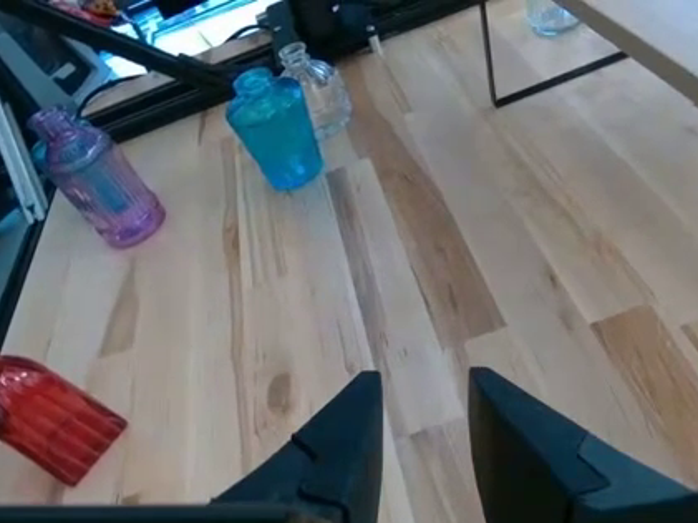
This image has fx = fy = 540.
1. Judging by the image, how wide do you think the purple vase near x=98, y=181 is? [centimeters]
6.3 cm
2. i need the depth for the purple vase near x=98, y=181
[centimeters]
47.4 cm
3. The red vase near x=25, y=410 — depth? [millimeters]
320 mm
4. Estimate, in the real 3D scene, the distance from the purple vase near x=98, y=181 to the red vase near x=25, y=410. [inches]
9.2 in
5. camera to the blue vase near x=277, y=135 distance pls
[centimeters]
45.9 cm
